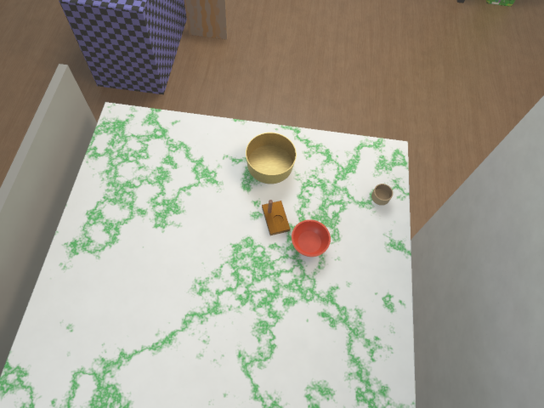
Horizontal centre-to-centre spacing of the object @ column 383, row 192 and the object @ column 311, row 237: 20.3 centimeters
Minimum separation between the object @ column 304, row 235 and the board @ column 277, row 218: 1.3 centimeters
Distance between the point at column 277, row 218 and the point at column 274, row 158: 15.4 centimeters
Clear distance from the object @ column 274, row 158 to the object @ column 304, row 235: 11.5 centimeters
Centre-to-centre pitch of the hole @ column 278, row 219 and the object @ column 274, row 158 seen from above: 14.7 centimeters
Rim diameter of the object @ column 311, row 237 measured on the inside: 7.4 centimeters
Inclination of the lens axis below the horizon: 63 degrees
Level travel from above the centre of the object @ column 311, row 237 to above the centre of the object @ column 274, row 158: 21.1 centimeters
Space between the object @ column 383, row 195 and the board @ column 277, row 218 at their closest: 20.2 centimeters
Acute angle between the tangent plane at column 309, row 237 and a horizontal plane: 0 degrees
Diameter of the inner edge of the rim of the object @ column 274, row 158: 11.0 centimeters
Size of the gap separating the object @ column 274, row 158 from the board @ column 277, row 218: 4.8 centimeters
